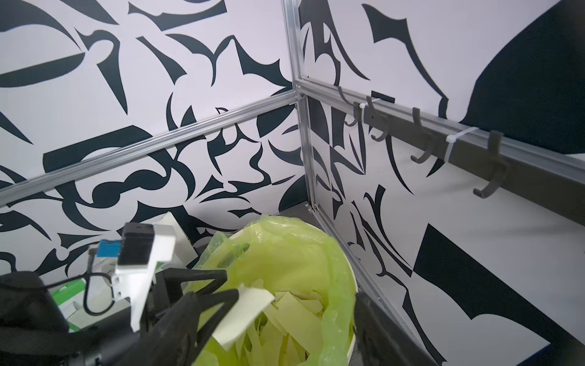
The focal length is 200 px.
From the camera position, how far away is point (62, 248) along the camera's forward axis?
2.152 ft

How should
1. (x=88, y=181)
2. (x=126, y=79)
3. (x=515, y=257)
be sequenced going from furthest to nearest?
1. (x=88, y=181)
2. (x=126, y=79)
3. (x=515, y=257)

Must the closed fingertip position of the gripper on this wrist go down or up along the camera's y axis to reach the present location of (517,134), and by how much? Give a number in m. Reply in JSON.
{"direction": "up", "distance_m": 0.095}

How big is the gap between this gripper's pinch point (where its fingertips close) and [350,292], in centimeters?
22.0

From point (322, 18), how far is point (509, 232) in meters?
0.45

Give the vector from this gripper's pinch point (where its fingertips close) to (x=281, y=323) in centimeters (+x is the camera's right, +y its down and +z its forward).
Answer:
(-0.1, 22.8, 34.7)

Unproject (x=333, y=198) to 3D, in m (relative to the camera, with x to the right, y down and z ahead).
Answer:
(0.168, 0.042, 0.670)

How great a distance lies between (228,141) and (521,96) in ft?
2.01

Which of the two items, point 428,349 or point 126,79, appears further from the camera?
point 126,79

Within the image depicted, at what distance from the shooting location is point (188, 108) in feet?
1.86

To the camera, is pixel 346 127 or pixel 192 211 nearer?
pixel 346 127

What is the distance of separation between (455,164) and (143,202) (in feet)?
2.57

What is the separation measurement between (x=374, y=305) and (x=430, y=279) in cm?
39.3

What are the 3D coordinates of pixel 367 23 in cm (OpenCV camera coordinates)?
(13.5, -23.7, 32.2)

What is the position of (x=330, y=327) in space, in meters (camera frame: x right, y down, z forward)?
(0.059, 0.162, 0.249)

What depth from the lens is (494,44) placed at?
194mm

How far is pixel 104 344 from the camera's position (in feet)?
0.64

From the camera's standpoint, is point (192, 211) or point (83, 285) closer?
point (83, 285)

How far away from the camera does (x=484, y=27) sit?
19.7 centimetres

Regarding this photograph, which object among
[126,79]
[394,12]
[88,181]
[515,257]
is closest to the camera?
[515,257]

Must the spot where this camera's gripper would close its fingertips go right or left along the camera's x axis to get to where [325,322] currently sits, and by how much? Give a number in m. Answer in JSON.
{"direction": "right", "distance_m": 0.055}

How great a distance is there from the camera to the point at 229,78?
564mm

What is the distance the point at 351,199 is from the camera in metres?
0.55

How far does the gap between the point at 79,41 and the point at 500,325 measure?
34.91 inches

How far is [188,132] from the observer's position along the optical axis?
585mm

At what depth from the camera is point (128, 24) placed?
0.45 m

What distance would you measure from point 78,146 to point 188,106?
294mm
